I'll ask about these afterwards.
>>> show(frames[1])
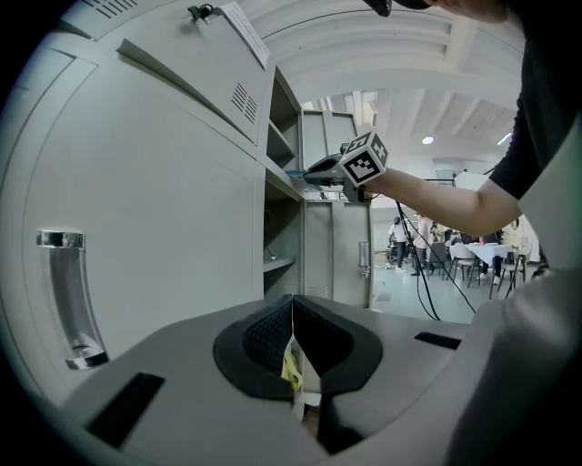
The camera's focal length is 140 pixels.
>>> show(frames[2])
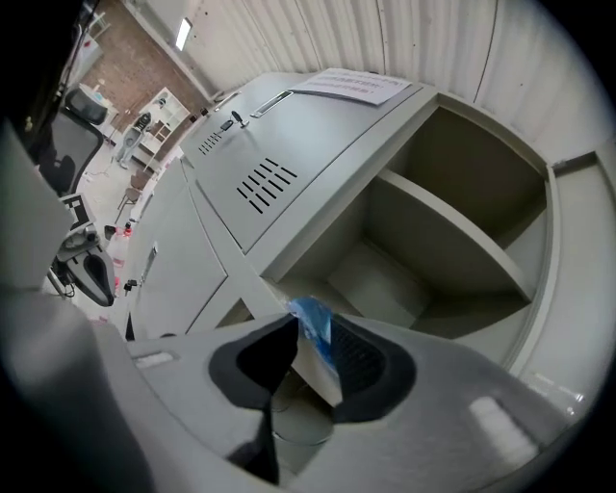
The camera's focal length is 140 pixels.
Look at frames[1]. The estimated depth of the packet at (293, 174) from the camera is 0.359 metres.
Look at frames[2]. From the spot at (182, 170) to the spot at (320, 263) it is 0.463 metres.
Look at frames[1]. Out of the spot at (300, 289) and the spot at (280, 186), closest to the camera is the spot at (280, 186).
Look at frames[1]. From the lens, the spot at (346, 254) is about 0.478 metres away.
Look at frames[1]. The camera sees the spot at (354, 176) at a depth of 0.244 metres.
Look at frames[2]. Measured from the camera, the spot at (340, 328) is 0.089 metres away.
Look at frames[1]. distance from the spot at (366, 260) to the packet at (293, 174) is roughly 0.399 metres
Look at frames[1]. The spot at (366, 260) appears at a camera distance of 0.469 metres.
